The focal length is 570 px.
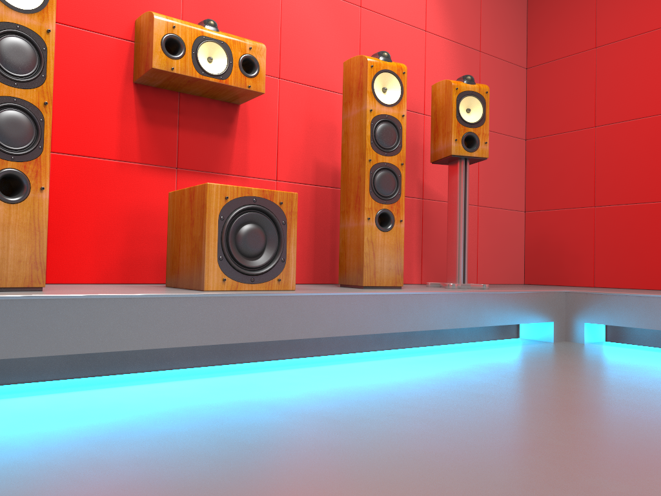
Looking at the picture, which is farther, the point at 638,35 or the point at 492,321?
the point at 638,35

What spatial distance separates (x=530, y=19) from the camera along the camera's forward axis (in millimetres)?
3982

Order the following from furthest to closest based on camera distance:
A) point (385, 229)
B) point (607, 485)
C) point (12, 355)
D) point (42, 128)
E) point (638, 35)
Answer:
1. point (638, 35)
2. point (385, 229)
3. point (42, 128)
4. point (12, 355)
5. point (607, 485)

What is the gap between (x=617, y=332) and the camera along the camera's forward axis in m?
2.82

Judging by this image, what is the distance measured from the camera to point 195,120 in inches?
99.3

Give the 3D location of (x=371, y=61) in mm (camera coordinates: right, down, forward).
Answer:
(176, -804, 2462)

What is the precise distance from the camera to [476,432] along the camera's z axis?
1202mm

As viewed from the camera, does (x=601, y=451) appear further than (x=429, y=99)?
No

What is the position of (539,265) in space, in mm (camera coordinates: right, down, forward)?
(1408, 115, 3847)

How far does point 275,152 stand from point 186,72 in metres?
0.63

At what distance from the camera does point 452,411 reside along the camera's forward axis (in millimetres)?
1372

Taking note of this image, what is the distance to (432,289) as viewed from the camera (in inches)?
103

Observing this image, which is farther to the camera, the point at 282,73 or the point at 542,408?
the point at 282,73

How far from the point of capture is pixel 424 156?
3374 mm

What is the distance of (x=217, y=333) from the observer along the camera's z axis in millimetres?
1717

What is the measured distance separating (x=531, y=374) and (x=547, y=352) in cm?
58

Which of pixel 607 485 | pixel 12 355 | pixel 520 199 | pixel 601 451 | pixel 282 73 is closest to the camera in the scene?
pixel 607 485

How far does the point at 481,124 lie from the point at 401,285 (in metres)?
0.93

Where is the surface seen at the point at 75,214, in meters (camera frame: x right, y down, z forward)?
(-0.99, -0.13, 2.22)

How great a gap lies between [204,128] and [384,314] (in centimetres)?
117

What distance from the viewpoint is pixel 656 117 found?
3.28 meters

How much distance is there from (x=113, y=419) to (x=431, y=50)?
289 centimetres

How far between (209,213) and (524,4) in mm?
3150
